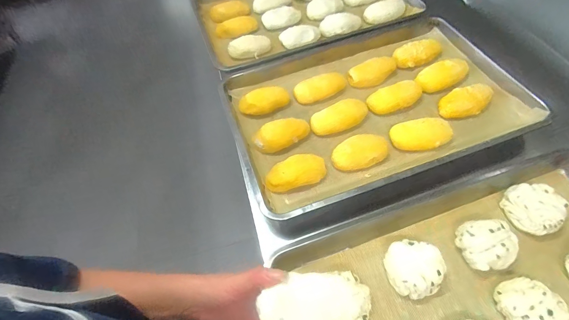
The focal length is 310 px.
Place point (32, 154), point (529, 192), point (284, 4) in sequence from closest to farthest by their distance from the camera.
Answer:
point (529, 192), point (284, 4), point (32, 154)

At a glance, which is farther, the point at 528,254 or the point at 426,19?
the point at 426,19

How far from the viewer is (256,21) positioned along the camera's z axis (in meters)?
0.978

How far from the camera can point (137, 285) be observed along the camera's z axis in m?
0.357

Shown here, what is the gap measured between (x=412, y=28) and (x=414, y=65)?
12.5cm

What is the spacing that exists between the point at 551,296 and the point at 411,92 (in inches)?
17.51

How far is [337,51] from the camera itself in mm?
827

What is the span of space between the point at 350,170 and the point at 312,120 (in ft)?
0.476

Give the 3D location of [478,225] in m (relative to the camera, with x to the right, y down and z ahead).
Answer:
(0.309, 0.104, 0.498)

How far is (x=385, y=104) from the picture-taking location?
2.304ft

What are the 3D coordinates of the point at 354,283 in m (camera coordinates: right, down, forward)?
(0.107, 0.188, 0.475)

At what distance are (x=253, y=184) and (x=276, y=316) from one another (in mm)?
292

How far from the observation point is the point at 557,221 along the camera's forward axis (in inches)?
19.67

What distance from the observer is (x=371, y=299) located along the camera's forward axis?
48.2 cm

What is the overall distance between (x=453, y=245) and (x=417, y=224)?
0.065 meters

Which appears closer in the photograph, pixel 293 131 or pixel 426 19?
pixel 293 131

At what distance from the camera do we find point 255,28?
967 millimetres

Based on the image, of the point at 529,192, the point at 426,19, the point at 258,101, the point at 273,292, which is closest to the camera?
the point at 273,292

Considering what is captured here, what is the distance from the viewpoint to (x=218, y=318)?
363mm

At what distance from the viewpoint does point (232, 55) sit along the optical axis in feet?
2.900

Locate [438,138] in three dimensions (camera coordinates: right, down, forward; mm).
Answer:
(308, -43, 623)

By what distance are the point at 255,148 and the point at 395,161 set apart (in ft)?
0.956

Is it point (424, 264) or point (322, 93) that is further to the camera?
point (322, 93)
